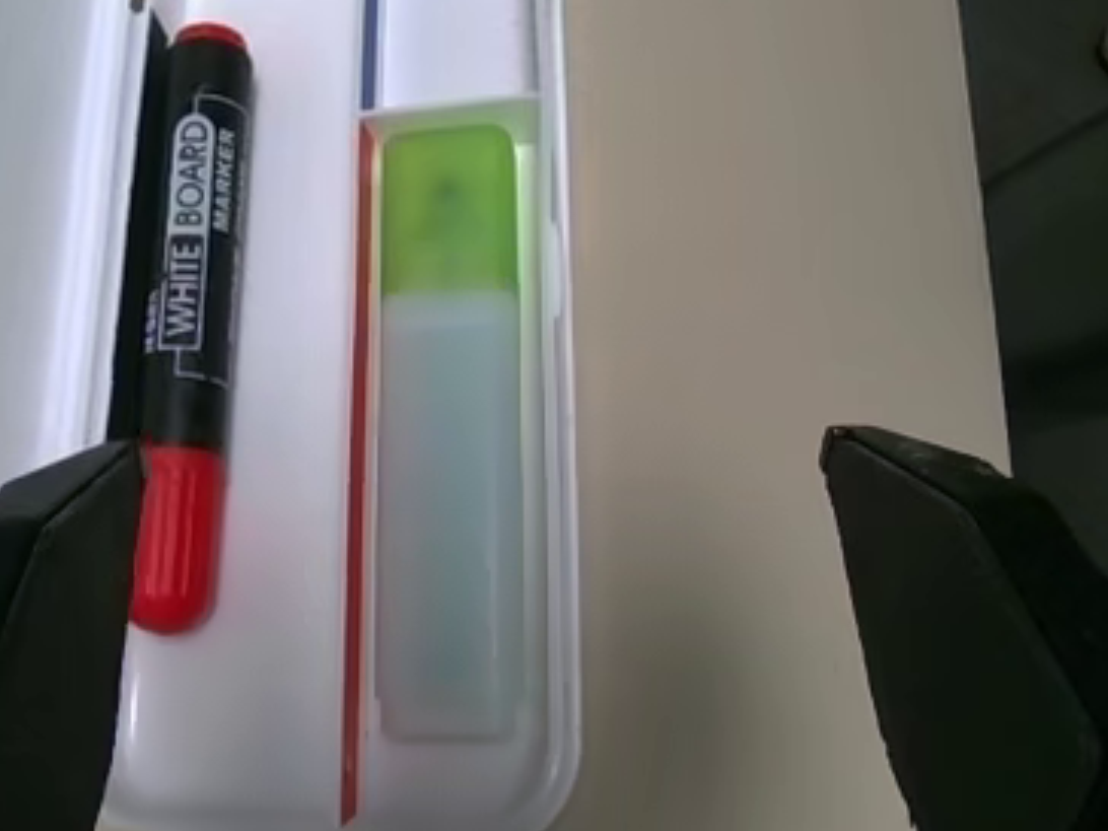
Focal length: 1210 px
Width-wise, the marker at pixel (196, 299) comes in at 0.016m.
